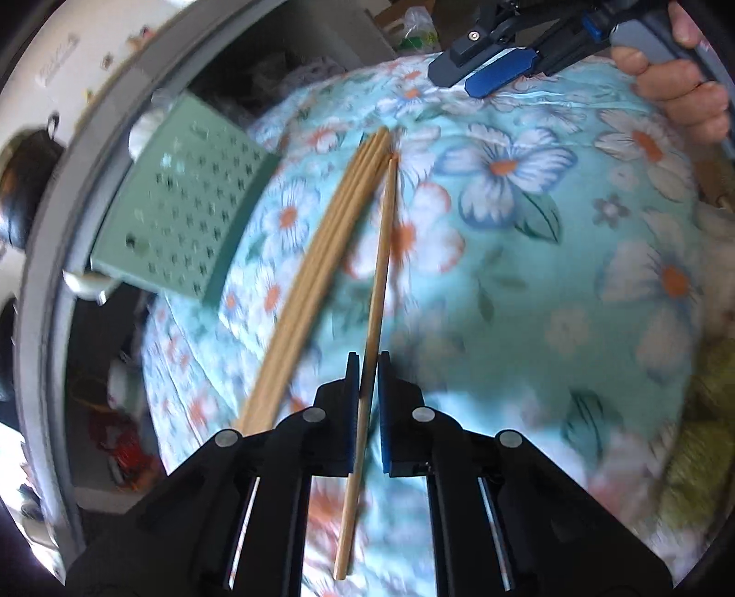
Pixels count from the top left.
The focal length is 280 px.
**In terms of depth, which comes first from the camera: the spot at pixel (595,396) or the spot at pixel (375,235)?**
The spot at pixel (595,396).

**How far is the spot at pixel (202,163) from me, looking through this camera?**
About 210 millimetres.

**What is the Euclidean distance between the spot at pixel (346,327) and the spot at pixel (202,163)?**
About 211 millimetres.

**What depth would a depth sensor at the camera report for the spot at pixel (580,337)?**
About 78 millimetres.

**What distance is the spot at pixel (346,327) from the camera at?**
About 143 millimetres.

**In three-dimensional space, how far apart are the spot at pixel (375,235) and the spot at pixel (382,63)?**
About 292 millimetres.

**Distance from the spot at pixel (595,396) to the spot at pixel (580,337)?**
About 22 millimetres.

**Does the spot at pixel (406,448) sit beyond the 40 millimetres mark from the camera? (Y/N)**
Y.

